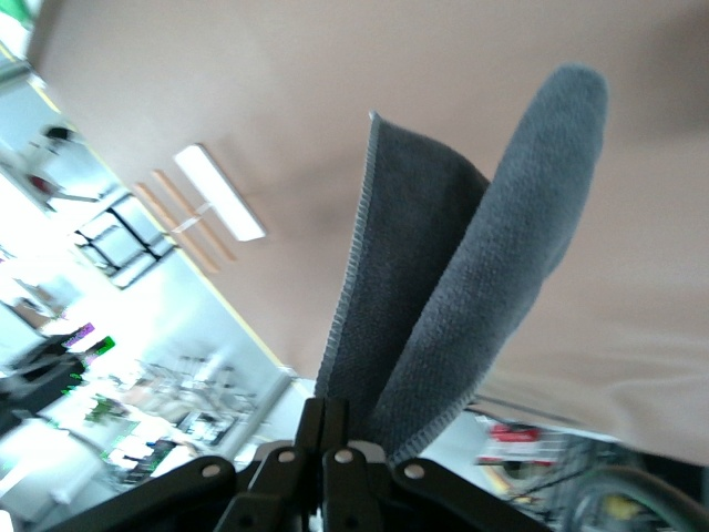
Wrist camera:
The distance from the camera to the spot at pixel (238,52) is 66 cm.
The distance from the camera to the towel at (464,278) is 16 cm.
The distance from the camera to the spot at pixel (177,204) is 113 cm.
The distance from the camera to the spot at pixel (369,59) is 55 cm.
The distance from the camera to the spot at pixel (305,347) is 133 cm.
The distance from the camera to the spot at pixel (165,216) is 122 cm.
